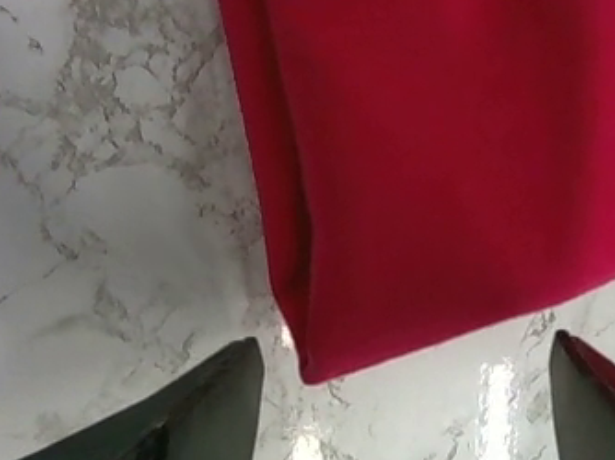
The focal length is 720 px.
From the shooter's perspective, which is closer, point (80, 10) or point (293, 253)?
point (80, 10)

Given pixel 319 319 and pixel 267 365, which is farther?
pixel 267 365

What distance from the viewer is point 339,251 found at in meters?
0.141

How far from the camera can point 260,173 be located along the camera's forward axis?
14.6 cm

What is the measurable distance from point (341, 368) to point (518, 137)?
6.0 cm

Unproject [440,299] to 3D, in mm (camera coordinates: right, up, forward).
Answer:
(28, -14, 147)

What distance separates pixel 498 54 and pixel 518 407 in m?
0.112

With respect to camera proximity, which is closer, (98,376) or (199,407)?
(199,407)

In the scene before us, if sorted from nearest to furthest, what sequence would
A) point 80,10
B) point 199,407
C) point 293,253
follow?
point 199,407
point 80,10
point 293,253

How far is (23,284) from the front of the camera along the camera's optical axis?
14.3 centimetres

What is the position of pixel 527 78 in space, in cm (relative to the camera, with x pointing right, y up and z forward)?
(4.3, 3.0, 13.8)

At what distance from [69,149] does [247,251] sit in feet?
0.132

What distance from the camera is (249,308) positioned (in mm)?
161

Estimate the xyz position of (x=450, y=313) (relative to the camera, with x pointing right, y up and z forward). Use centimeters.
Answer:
(3.0, -1.7, 14.8)

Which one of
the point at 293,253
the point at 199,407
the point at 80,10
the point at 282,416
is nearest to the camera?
the point at 199,407

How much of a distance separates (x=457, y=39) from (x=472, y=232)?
0.123 feet

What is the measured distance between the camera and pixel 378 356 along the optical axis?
151 mm

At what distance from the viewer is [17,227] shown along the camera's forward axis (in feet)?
0.457

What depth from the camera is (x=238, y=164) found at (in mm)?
149

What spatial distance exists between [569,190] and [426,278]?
3.5cm

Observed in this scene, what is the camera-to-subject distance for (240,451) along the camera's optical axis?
13.2 cm

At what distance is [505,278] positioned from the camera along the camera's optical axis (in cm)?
14.7

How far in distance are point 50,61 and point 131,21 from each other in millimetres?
15
